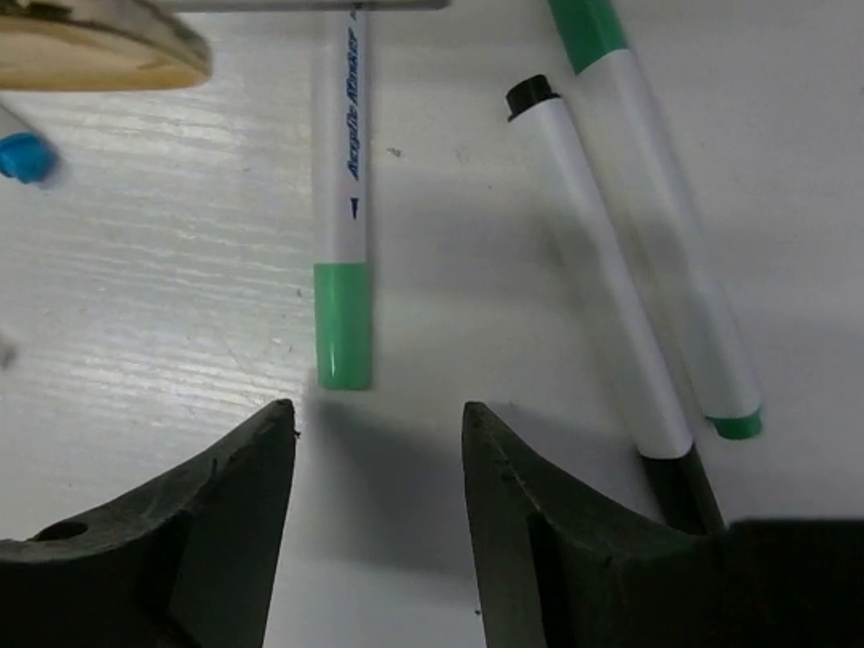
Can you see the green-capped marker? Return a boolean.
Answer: True
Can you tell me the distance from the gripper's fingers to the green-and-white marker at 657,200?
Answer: The fingertips are 0.084 m from the green-and-white marker at 657,200.
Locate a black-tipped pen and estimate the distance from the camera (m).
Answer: 593,262, 0.149 m
